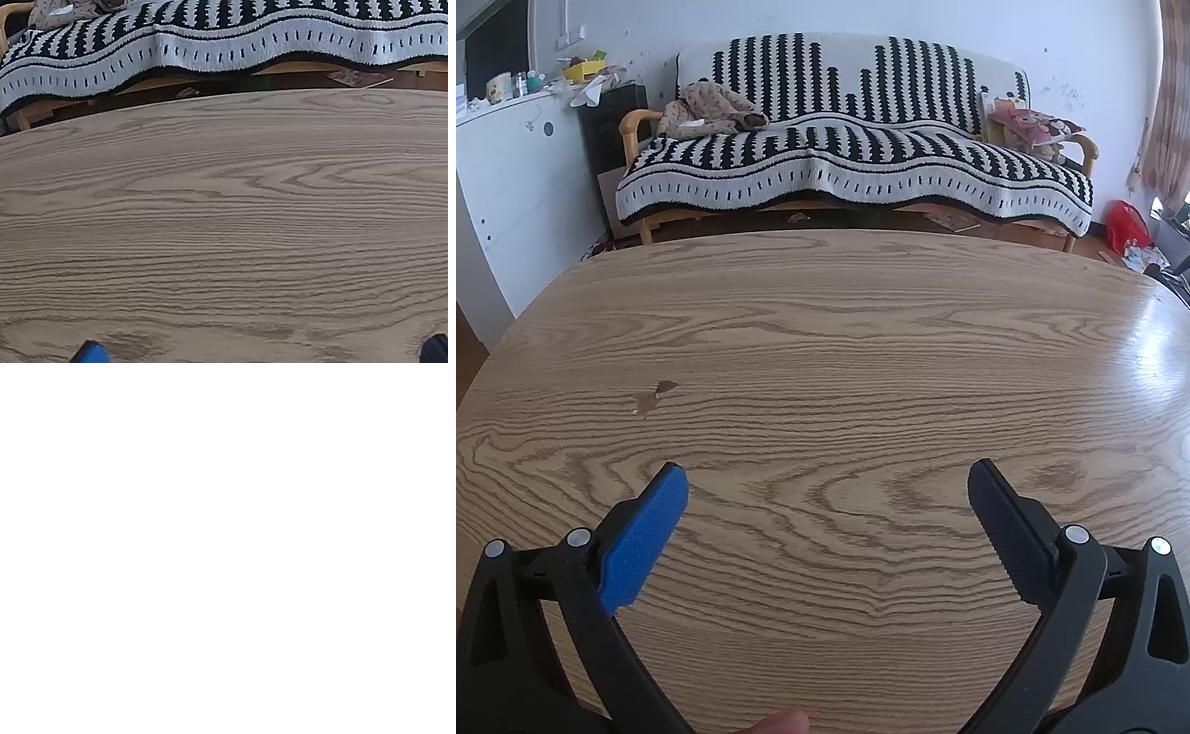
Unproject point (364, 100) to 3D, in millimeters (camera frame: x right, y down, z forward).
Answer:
(179, -111, 470)

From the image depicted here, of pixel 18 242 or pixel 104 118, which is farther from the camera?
pixel 104 118

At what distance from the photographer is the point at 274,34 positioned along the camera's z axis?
1006mm

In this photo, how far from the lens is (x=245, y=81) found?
110.8 cm

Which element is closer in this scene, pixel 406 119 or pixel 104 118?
pixel 406 119

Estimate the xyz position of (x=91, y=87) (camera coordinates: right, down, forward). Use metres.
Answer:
(-0.408, -0.298, 1.108)

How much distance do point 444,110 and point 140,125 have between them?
396 millimetres

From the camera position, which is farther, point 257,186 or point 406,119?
point 406,119

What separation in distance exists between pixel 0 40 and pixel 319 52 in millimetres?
1061

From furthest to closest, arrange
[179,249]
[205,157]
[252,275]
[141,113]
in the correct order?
[141,113] > [205,157] > [179,249] > [252,275]

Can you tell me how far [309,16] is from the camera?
973 millimetres

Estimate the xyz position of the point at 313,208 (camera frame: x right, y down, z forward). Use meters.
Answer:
(0.075, 0.022, 0.315)

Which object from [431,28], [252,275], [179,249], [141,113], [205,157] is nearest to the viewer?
[252,275]

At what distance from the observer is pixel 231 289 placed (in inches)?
10.23

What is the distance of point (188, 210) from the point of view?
0.336 metres

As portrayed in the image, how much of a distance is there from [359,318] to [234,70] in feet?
3.074

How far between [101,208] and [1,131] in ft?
5.747

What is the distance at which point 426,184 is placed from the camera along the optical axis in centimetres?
31.9

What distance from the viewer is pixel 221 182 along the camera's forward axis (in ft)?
1.193

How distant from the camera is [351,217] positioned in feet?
0.979

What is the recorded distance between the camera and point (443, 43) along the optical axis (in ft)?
3.119

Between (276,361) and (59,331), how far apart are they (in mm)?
161

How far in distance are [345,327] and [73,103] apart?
1144 mm
